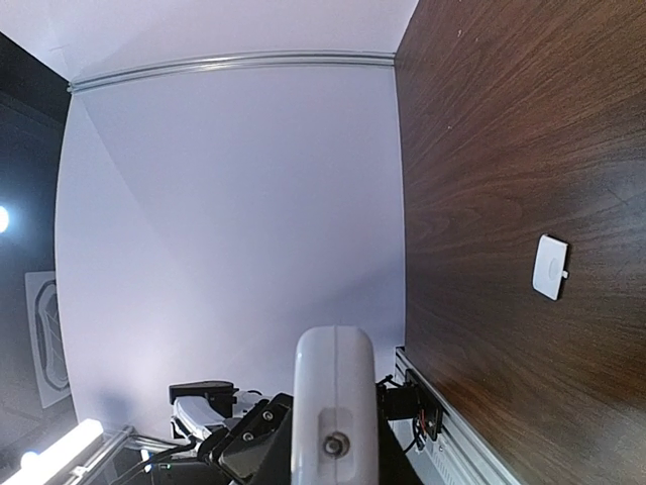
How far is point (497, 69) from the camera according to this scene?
0.311 m

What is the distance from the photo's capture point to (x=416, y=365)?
2.070 ft

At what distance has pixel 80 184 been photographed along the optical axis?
29.99 inches

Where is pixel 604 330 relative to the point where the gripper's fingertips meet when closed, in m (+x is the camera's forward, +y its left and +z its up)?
(0.089, -0.193, -0.009)

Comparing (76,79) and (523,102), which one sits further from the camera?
(76,79)

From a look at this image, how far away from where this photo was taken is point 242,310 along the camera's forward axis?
0.767 metres

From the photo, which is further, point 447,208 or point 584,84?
point 447,208

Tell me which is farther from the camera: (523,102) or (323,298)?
(323,298)

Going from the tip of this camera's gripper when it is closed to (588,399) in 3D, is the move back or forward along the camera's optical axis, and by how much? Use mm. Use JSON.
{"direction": "forward", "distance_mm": 92}

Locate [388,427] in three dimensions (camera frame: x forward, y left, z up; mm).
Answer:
(81, -16, -50)

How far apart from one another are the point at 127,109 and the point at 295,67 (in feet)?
1.533

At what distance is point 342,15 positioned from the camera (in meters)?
0.627

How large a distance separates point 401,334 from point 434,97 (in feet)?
1.733

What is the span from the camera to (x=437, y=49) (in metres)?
0.473

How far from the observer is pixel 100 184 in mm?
765

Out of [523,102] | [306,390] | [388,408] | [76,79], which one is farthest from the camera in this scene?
[76,79]

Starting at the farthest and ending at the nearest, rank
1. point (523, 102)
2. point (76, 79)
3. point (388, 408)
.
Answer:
point (76, 79), point (388, 408), point (523, 102)

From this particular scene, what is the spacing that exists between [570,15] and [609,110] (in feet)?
0.292

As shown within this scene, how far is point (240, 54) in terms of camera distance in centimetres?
76.8

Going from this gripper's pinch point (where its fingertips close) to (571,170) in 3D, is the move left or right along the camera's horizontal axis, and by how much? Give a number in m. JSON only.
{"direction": "right", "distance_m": 0.189}

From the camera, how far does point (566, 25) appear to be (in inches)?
7.45

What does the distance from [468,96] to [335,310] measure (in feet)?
1.773

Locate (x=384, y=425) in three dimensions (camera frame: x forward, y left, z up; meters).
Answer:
(0.082, -0.015, -0.049)

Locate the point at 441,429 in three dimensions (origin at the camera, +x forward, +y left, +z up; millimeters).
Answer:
(472, -183, -304)

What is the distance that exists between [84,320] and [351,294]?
0.723 metres

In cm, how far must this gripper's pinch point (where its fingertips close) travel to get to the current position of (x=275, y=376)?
73.5

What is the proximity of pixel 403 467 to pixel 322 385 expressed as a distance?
28 millimetres
